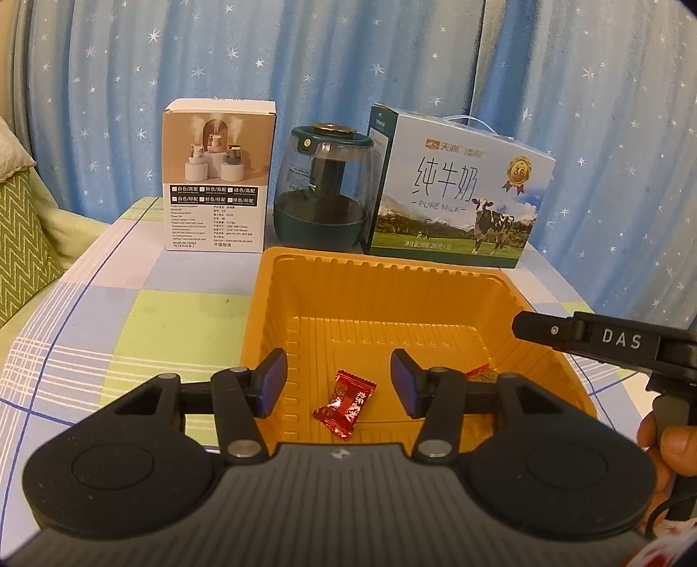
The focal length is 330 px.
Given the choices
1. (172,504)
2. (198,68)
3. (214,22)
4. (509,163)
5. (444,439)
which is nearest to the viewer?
(172,504)

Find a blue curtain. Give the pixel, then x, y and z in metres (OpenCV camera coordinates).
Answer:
(349, 57), at (0.019, -0.445, 0.555)

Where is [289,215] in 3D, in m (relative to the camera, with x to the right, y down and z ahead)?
(-0.062, -0.073, 0.387)

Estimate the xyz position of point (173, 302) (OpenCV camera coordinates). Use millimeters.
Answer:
(-175, 28, 310)

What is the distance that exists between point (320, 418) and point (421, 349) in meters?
0.134

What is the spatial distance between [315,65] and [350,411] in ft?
2.017

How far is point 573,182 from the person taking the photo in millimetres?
570

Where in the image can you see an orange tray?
(279, 279)

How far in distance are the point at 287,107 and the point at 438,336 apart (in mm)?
544

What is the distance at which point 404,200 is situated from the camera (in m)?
0.405

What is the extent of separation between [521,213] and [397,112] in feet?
0.817

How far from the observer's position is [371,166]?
0.384 metres

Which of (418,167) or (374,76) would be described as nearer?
(418,167)

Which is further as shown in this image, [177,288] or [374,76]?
[374,76]

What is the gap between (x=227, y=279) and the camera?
35.8cm

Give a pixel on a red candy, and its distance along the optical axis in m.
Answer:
(344, 402), 0.238 m

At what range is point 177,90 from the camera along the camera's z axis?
24.03 inches

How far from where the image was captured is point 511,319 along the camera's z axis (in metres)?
0.307

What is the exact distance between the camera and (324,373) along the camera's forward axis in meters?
0.276

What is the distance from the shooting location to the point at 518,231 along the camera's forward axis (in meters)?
0.460
